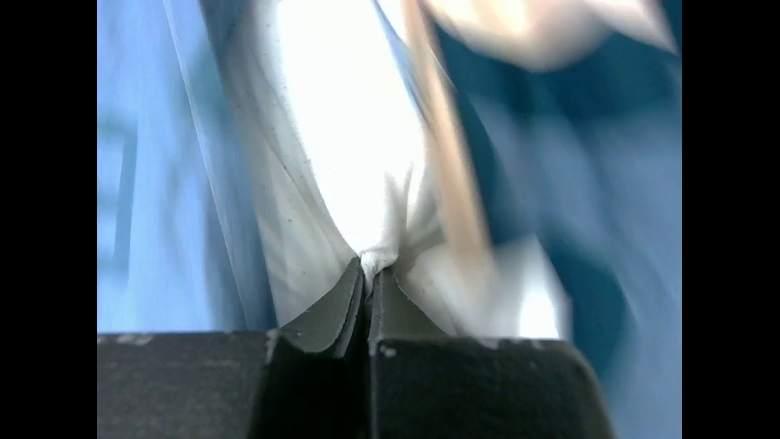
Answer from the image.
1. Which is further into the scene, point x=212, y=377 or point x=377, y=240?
Point x=377, y=240.
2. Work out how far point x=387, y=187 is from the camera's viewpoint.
About 0.153 meters.
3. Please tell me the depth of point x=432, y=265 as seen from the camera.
About 0.159 meters.
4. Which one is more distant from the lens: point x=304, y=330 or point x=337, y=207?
Point x=337, y=207.
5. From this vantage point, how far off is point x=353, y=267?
About 0.129 meters.
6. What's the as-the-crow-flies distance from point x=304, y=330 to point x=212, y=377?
About 0.048 meters.
